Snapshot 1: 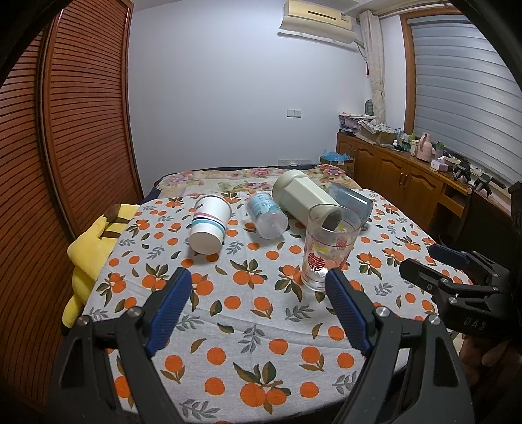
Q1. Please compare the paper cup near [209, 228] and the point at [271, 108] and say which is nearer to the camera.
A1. The paper cup near [209, 228]

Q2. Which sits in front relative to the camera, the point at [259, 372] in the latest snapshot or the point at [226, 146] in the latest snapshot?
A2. The point at [259, 372] in the latest snapshot

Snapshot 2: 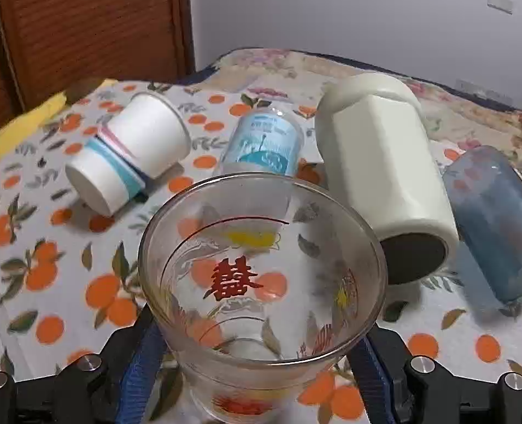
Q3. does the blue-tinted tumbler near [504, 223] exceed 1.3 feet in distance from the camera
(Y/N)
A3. N

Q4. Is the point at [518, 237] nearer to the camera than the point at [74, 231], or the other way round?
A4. The point at [518, 237]

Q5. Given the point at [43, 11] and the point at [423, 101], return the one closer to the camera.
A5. The point at [43, 11]

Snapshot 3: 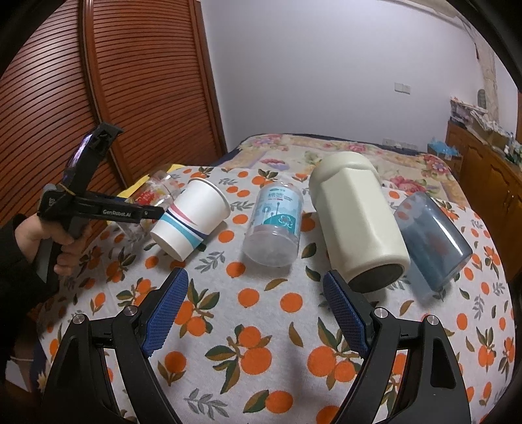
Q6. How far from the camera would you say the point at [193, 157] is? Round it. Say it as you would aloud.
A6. Three feet

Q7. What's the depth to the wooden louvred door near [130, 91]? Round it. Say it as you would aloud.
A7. Two feet

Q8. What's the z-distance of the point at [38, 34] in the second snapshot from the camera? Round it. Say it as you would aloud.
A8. Two feet

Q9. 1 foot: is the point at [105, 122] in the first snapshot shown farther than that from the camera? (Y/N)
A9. Y

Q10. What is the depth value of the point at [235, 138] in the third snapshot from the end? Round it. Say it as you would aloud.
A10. Seven feet

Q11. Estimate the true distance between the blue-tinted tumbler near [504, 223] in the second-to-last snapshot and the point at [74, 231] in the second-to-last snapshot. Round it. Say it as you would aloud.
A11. One foot

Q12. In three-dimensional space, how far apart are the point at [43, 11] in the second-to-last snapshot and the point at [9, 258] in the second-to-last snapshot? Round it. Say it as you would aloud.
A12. Two feet

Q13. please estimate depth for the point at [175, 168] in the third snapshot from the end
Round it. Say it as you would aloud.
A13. Seven feet

